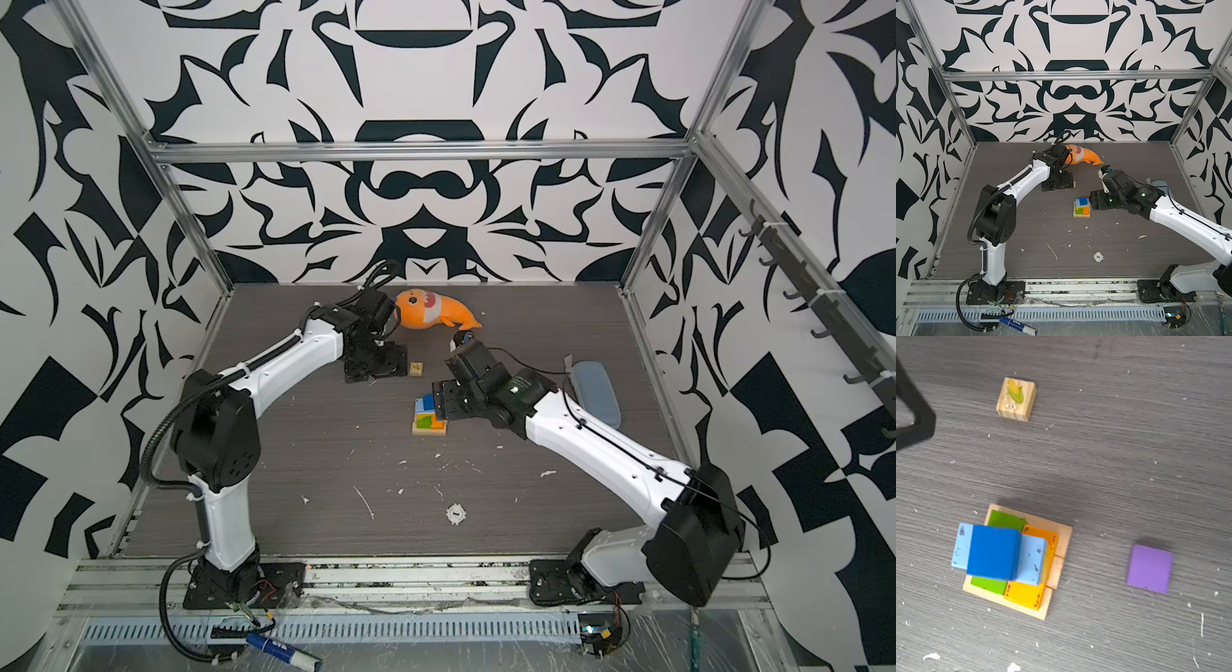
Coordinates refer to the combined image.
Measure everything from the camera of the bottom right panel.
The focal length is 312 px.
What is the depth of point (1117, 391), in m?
0.282
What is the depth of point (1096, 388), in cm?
28.6
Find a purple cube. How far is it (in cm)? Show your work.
Position in the image: (1149, 569)
Edges: (1128, 564), (1170, 572)
Span in the image = √((1170 - 1128)² + (572 - 564)²) = 43 px
Real span ≈ 3.1 cm
Depth = focal length · real span / span in the image = 312 · 3.1 / 43 = 22.5 cm
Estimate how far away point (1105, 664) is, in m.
0.250
